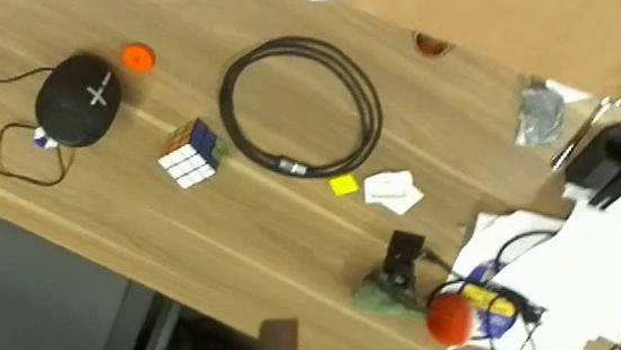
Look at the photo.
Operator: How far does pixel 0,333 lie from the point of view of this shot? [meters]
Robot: 1.518 m
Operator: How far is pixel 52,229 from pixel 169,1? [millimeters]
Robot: 484 mm
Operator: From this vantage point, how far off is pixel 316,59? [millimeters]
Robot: 1049 mm
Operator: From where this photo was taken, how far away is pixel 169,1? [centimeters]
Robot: 102.9 cm
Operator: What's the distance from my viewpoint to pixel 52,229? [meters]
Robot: 1.325 m
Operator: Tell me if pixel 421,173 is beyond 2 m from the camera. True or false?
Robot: false
